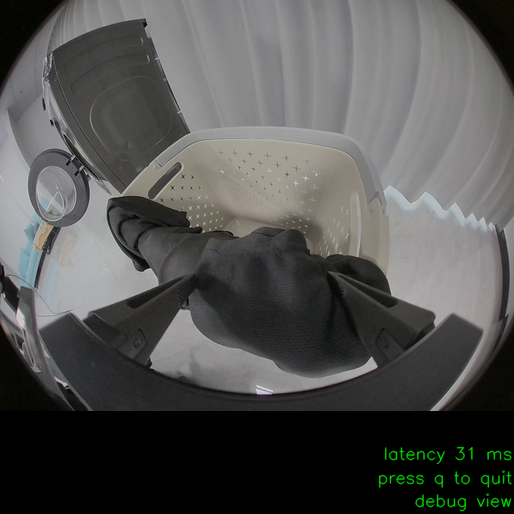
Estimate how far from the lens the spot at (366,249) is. 105 mm
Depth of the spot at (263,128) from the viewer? 243 mm
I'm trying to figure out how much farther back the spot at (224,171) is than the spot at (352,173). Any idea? 202 mm
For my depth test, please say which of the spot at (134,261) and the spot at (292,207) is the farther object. the spot at (292,207)
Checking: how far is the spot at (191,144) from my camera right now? 314 mm
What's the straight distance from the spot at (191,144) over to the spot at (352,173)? 352 mm
